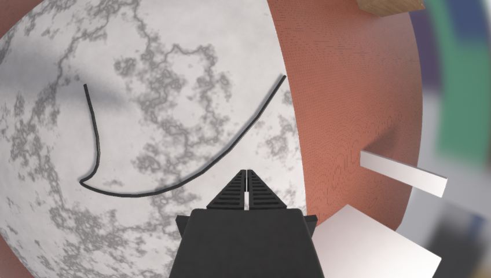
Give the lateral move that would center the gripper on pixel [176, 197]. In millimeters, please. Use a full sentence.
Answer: Measured sideways from the fingers, the position of pixel [176, 197] is 105 mm to the left.
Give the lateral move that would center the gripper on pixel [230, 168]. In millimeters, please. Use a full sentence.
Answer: Measured sideways from the fingers, the position of pixel [230, 168] is 25 mm to the left.
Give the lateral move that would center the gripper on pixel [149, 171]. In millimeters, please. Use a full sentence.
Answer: Measured sideways from the fingers, the position of pixel [149, 171] is 137 mm to the left.
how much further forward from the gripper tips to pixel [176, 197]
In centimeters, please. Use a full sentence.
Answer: Depth-wise, along the approach, pixel [176, 197] lies in front of the fingers by 5.5 cm.
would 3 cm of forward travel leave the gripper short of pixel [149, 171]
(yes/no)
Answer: Yes.
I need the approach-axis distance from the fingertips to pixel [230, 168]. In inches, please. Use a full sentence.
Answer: To be level with pixel [230, 168], the gripper must still advance 3.6 in.
